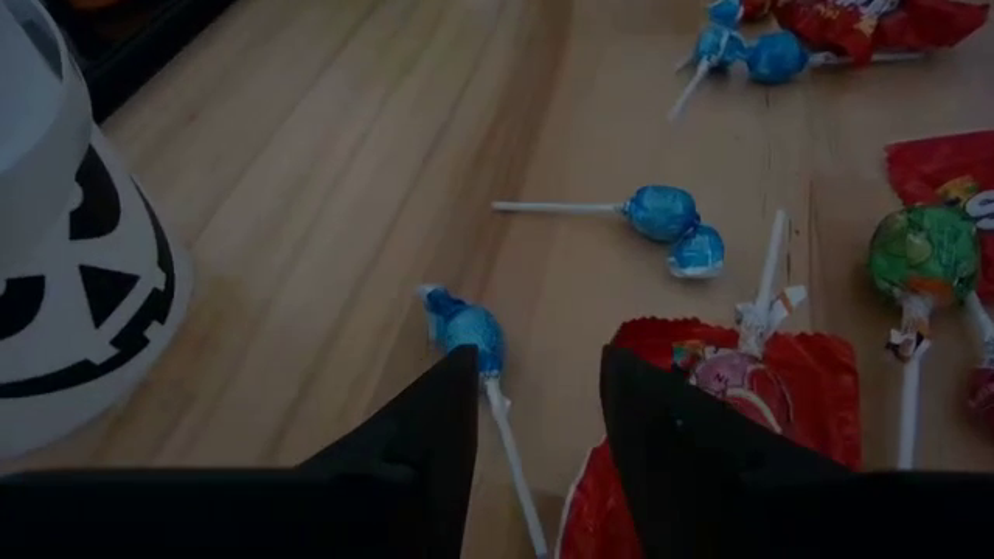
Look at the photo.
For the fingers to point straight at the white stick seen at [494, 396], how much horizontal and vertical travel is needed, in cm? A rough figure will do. Correction is 1 centimeter to the left and 3 centimeters down.
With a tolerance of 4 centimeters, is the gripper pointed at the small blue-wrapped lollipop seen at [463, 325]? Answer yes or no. Yes
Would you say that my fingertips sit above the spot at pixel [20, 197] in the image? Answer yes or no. No.
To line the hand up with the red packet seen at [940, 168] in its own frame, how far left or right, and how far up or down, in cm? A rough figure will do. To center the red packet seen at [940, 168] on the tool axis, the gripper moves 15 centimeters to the right and 3 centimeters up.
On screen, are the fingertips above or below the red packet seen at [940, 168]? The fingertips appear below the red packet seen at [940, 168] in the camera image.
